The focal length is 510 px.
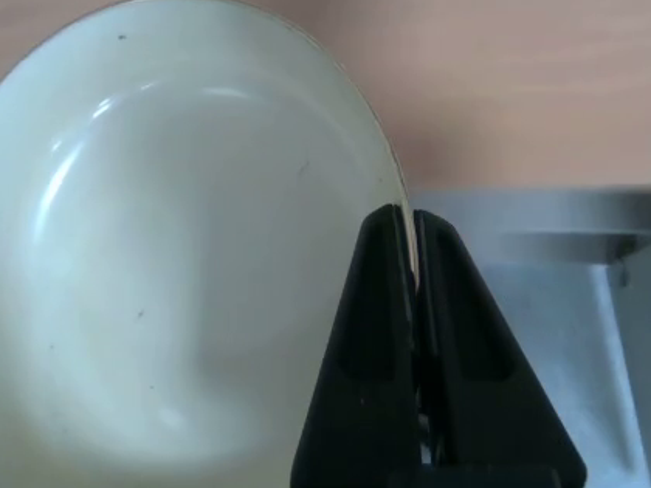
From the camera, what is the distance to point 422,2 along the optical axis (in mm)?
260

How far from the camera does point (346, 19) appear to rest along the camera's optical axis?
0.27m

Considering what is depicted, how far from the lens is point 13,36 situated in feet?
1.20

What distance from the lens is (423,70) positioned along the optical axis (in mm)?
259

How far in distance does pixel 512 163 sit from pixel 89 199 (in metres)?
0.19

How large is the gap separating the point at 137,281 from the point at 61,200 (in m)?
0.04

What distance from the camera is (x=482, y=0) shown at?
0.25 metres

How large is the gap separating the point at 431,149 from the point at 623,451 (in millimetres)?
846

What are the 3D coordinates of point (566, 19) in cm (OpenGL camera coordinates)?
(11.9, 11.1, -23.7)

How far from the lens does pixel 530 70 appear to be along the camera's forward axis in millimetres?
243

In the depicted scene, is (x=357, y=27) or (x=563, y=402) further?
(x=563, y=402)

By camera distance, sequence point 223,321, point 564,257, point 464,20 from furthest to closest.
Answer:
point 564,257
point 464,20
point 223,321

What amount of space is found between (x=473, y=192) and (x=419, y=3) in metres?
0.10

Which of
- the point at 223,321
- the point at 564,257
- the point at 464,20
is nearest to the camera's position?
the point at 223,321

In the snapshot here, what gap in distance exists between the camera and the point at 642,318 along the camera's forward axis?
634mm

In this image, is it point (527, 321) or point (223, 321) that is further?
point (527, 321)

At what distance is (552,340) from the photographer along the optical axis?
899 millimetres

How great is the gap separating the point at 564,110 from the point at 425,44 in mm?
79

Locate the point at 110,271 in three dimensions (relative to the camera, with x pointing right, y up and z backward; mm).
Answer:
(-80, -10, -197)

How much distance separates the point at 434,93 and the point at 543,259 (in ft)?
2.14

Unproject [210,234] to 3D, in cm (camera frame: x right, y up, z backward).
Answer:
(-4.1, 0.3, -18.8)

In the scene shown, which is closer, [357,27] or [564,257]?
[357,27]

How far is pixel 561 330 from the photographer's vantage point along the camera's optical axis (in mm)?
897
